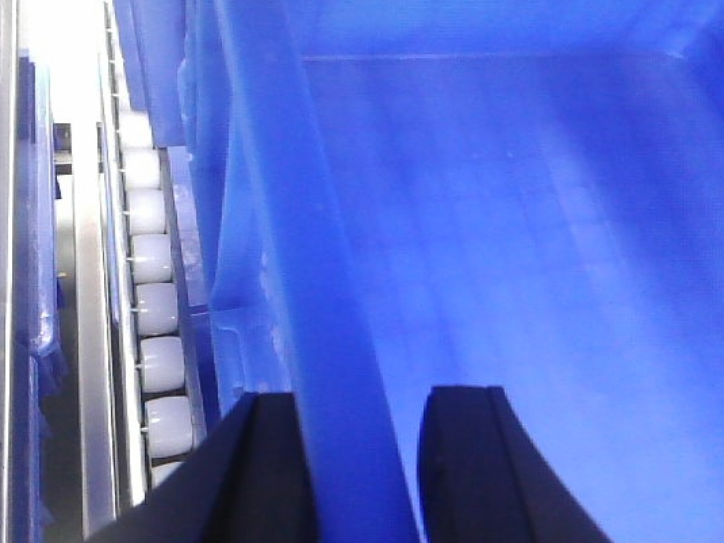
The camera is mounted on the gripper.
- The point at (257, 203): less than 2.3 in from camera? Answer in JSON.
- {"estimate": false}
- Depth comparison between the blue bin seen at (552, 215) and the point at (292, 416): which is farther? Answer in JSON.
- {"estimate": "blue bin seen at (552, 215)"}
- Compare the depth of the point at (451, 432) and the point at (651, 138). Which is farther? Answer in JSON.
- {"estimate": "point at (651, 138)"}
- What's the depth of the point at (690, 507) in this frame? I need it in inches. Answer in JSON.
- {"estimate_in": 11.4}
